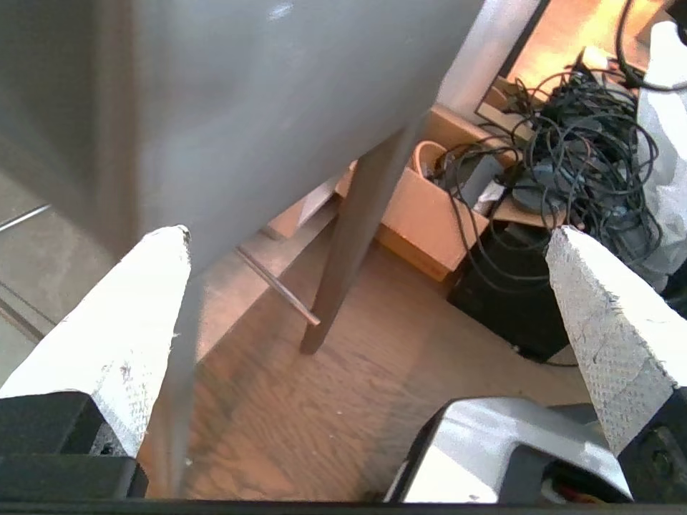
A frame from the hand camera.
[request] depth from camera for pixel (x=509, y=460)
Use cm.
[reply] 56.9 cm
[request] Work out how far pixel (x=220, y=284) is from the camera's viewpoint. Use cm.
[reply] 86.0 cm
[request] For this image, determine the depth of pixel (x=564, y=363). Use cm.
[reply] 99.0 cm
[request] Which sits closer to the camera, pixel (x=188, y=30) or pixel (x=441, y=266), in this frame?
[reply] pixel (x=188, y=30)
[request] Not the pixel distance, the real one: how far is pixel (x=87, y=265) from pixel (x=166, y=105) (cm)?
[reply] 73.5 cm
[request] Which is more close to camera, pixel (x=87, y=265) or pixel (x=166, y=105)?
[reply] pixel (x=166, y=105)
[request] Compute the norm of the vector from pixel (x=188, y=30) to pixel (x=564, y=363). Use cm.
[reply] 101.8 cm
